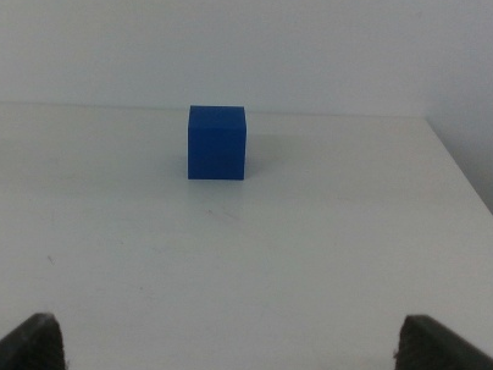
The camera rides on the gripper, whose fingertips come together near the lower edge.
Does the TCP fall short of the blue cube after 9.3 in along its heading? True or false?
=> true
Are you pointing at the blue cube closely enough that the miss is under 0.5 in? True or false?
=> false
